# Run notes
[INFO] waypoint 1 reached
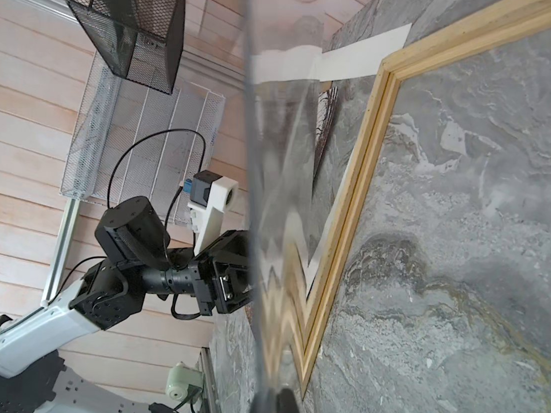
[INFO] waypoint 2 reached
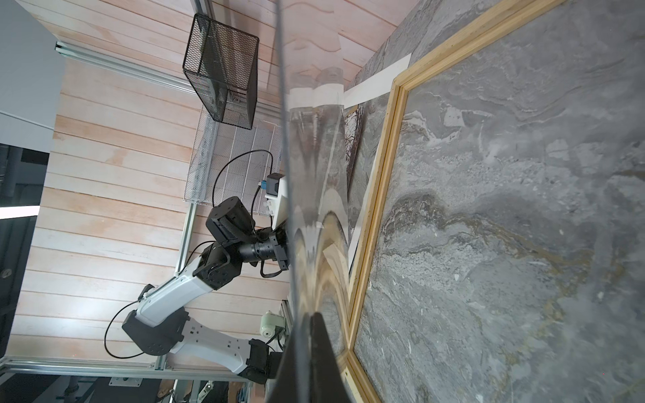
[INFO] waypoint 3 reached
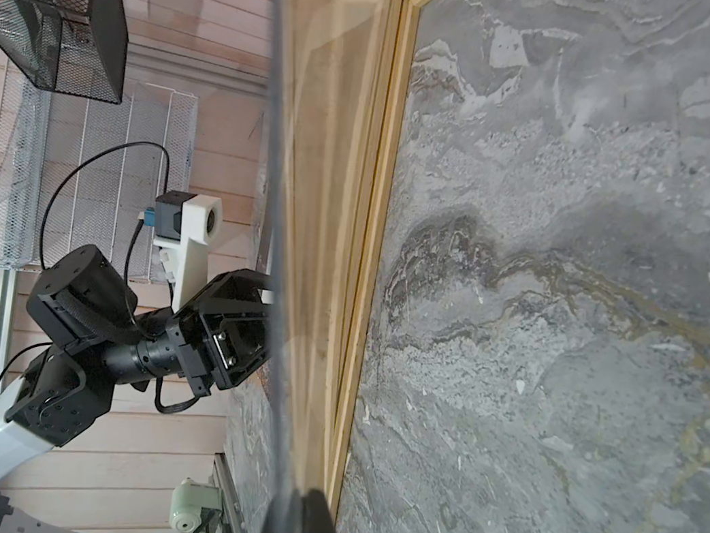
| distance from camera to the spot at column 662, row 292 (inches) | 7 |
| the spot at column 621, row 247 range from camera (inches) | 7 |
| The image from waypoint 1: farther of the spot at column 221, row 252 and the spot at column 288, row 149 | spot at column 221, row 252 |
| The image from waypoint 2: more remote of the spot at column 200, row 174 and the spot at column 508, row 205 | spot at column 200, row 174 |
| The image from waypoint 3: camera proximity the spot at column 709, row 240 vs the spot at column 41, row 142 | spot at column 709, row 240 |
